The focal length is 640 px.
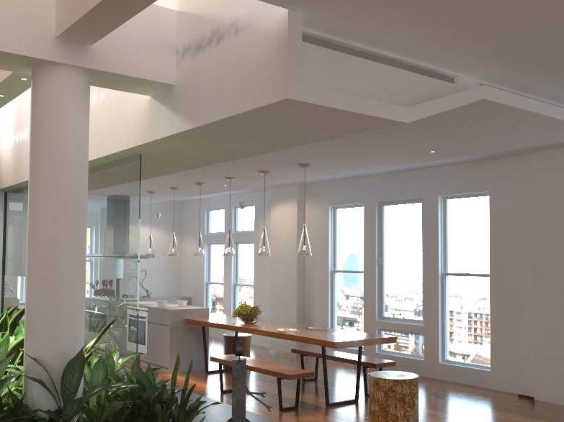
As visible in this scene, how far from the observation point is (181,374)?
8146mm

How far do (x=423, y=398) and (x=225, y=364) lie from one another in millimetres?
2173

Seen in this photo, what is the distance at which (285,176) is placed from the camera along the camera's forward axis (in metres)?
7.91

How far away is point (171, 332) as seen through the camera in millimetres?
8264

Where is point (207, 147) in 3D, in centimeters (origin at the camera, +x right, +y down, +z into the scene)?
(-52, -45, 445)

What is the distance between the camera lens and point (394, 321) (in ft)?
28.8

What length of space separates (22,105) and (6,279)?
209 centimetres

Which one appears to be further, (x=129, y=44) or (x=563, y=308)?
(x=563, y=308)

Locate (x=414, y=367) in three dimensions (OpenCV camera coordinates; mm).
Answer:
(1740, 2064, 8381)

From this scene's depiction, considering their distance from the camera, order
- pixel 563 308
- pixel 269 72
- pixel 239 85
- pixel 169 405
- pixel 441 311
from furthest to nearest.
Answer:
pixel 441 311 > pixel 563 308 > pixel 169 405 > pixel 239 85 > pixel 269 72

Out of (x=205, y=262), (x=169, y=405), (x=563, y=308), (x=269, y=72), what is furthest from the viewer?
(x=205, y=262)

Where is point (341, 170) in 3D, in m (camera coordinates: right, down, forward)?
(0.68, -0.47, 7.33)

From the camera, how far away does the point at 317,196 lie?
33.1ft

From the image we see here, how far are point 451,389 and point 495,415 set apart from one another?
129 cm

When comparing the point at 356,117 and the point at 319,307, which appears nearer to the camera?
the point at 356,117

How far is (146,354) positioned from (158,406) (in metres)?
5.22

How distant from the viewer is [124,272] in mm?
4806

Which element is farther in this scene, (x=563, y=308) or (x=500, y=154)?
(x=500, y=154)

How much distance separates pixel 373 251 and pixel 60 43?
6249 millimetres

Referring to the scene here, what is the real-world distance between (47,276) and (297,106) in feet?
5.42

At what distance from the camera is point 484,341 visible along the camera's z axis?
769cm

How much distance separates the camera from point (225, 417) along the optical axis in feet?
14.6

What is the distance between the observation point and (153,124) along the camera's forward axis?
4229 millimetres
